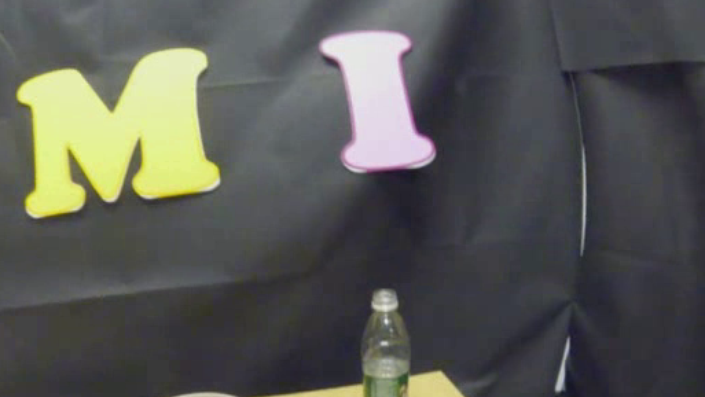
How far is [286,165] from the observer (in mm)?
775

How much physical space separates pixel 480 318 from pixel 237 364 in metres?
0.502

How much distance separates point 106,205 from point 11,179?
0.204 meters

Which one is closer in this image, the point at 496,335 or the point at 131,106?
the point at 131,106

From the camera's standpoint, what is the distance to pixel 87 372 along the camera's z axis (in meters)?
0.639

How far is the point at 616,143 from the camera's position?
794 mm

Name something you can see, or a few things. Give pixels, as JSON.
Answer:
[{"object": "clear water bottle", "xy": [384, 366]}]

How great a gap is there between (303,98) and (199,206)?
289 millimetres

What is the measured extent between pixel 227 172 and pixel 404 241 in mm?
351

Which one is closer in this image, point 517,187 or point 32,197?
point 32,197

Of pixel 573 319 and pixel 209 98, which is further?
pixel 573 319

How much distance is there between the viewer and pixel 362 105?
0.810m

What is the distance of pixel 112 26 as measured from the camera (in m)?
0.712

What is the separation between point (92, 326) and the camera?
0.651 meters

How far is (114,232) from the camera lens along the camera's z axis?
0.687 meters

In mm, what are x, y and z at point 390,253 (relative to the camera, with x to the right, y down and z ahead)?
(72, 113, 814)

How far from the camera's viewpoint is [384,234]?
812 mm

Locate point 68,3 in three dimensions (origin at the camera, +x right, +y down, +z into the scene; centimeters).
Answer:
(-52.8, -49.4, 67.8)
